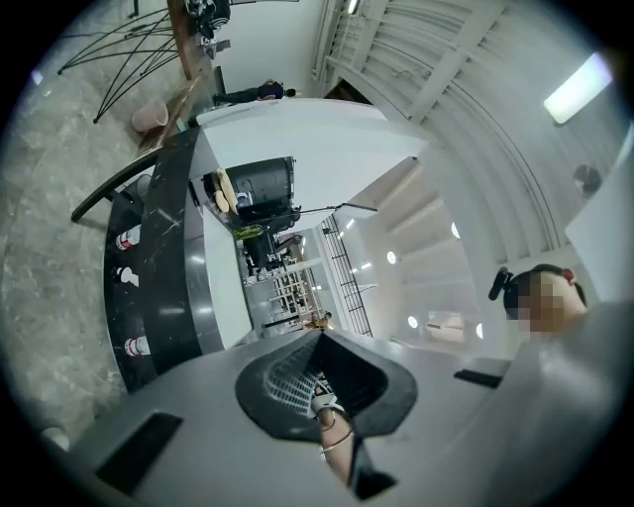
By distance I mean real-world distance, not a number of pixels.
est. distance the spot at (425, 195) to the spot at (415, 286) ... 12.2 feet
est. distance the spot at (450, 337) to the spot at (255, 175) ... 24.1 feet
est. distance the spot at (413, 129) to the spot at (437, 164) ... 1.5 feet
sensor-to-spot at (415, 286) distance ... 18.6 feet
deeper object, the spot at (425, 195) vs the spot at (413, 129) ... the spot at (425, 195)
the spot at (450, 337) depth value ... 13.6 feet
